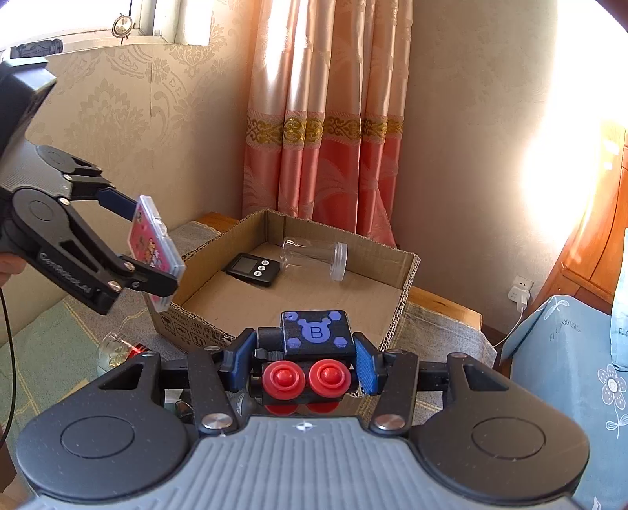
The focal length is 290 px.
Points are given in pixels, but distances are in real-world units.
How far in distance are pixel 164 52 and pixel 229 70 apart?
0.531 feet

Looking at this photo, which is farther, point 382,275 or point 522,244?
point 522,244

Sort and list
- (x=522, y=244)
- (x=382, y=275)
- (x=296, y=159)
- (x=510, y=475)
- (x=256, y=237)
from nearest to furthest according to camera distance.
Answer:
(x=510, y=475) → (x=382, y=275) → (x=256, y=237) → (x=296, y=159) → (x=522, y=244)

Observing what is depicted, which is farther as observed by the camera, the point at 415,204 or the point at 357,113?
the point at 415,204

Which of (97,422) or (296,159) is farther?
(296,159)

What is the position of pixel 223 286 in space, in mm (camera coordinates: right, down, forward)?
(-109, 22, 382)

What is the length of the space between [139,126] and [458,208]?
988 mm

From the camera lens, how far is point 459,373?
7.5 cm

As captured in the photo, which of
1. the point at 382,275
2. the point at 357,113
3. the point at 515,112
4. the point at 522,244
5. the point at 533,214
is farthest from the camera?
the point at 522,244

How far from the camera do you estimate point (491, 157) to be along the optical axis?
2.576ft

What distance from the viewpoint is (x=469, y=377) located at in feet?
0.254

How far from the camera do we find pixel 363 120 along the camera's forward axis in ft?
2.235

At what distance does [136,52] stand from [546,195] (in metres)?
1.181

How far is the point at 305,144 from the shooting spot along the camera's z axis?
55.6 cm

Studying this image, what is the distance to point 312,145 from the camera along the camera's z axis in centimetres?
56.6

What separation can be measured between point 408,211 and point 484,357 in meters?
0.775

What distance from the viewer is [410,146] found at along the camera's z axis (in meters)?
0.909

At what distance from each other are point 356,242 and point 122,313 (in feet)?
1.129

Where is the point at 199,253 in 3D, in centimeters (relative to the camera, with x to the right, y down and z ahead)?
(-13.4, -2.1, 35.6)

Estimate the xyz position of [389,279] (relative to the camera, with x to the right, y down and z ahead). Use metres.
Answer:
(0.124, 0.015, 0.421)

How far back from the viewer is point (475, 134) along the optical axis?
77.5 centimetres

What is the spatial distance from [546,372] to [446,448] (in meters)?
0.808

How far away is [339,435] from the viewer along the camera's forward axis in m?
0.049
